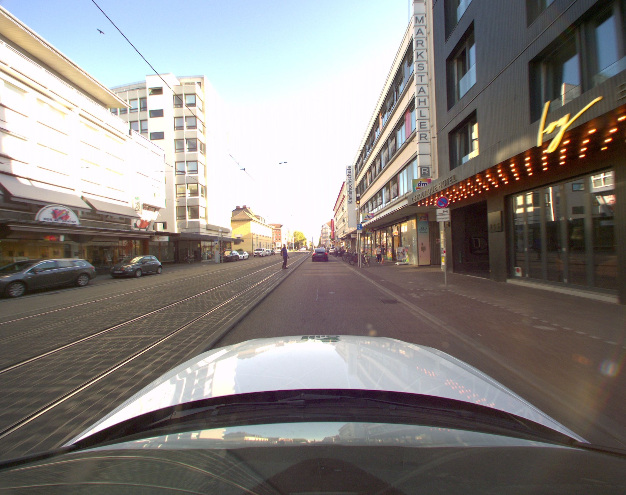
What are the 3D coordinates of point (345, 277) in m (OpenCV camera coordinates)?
(1.44, 1.62, 12.11)

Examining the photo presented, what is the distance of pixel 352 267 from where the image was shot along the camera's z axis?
17.6 meters

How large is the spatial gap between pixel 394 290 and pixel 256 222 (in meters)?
57.7

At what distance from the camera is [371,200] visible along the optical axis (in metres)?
27.7

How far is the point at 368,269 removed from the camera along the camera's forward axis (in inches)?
620

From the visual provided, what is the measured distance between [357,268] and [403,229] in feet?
18.9

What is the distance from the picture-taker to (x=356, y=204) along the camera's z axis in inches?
1533

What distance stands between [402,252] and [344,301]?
11.8 m

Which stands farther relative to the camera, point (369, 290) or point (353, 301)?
point (369, 290)

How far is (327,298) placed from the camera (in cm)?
714

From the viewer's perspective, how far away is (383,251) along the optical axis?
17864 mm

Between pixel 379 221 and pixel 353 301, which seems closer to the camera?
pixel 353 301

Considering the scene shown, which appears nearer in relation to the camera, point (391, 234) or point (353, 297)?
point (353, 297)

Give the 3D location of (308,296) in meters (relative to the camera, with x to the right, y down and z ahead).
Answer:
(-0.28, 1.60, 7.57)

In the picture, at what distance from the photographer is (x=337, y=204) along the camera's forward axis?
252 feet

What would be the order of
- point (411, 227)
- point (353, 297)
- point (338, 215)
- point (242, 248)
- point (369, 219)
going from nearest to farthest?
point (353, 297), point (411, 227), point (369, 219), point (242, 248), point (338, 215)

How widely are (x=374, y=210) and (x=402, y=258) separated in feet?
34.6

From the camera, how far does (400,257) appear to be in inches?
673

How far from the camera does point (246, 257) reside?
132 ft

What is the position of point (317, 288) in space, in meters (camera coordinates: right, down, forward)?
(0.00, 1.62, 9.17)

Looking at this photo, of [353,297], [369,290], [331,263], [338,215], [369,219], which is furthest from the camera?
[338,215]

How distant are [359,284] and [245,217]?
53.4 meters

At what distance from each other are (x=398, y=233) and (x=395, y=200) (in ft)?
8.40
